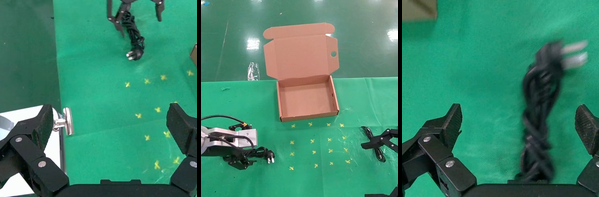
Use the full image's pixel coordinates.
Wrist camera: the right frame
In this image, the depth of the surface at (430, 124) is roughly 12.6 cm.
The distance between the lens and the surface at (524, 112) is 19.3 cm.
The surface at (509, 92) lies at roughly 20.2 cm from the camera.
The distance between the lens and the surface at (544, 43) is 19.0 cm.
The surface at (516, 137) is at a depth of 20.3 cm.
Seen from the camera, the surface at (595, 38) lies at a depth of 18.0 cm.
